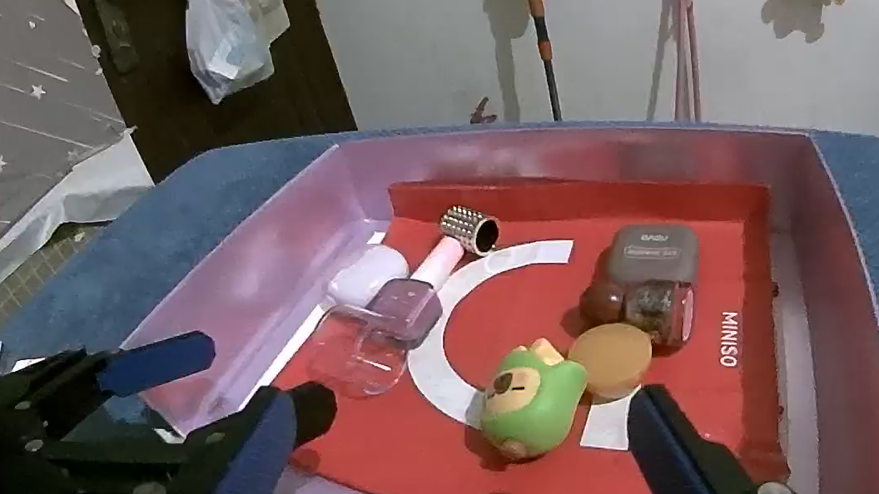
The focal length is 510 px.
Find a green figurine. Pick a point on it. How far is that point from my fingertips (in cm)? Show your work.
Where the fingertips would meet: at (463, 397), depth ≈ 12.9 cm
Green figurine: at (529, 405), depth ≈ 18.6 cm
Ahead = object depth - fingertip depth = 18.6 - 12.9 = 5.7 cm
Right of the fingertips ≈ 2.5 cm
Down from the fingertips ≈ 2.0 cm
Straight-line distance = √(ahead² + right² + down²) = √(5.7² + 2.5² + 2.0²) = 6.5 cm
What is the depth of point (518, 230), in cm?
32.8
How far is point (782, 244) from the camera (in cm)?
24.9
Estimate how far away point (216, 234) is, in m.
0.450
